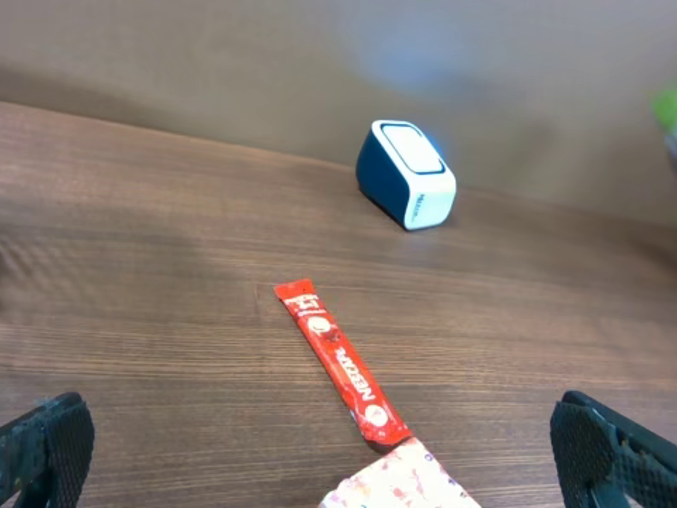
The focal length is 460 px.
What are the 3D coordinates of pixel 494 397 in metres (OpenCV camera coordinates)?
(0.122, 0.112, 0.361)

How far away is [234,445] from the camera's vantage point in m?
0.26

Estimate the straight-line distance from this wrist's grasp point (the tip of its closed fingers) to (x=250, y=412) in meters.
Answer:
0.20

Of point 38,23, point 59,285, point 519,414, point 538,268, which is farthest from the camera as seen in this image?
point 538,268

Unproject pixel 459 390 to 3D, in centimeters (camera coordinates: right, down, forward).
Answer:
(9.3, 10.5, 35.5)

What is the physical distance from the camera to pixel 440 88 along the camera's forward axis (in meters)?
0.62

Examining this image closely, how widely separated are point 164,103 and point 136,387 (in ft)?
1.29

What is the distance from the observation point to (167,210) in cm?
42.9

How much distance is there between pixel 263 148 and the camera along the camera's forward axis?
0.61 meters

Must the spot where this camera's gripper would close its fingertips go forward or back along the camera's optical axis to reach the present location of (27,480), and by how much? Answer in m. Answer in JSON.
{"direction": "back", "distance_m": 0.021}

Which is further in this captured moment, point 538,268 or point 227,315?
point 538,268

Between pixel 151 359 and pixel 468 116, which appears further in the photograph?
pixel 468 116

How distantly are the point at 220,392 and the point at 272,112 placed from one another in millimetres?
406

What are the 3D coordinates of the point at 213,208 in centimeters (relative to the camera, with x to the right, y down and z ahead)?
(-12.6, -4.6, 45.9)

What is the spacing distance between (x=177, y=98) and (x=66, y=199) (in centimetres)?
21.4

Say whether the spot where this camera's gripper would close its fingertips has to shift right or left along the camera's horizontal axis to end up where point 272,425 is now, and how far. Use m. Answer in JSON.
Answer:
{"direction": "left", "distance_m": 0.037}

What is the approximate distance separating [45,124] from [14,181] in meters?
0.13

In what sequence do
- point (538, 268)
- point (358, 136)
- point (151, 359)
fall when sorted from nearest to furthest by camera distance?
point (151, 359), point (538, 268), point (358, 136)

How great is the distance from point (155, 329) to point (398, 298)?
0.22 metres

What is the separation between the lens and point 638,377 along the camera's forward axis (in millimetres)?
445

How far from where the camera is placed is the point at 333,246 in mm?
469

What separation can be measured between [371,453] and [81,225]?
0.29 metres

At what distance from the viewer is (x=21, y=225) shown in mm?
352

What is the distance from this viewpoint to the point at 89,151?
47.4 centimetres

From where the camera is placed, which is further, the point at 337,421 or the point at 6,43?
the point at 6,43

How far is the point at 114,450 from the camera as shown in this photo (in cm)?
23.6

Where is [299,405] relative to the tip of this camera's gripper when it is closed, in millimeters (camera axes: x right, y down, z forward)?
(-22, 65, 202)
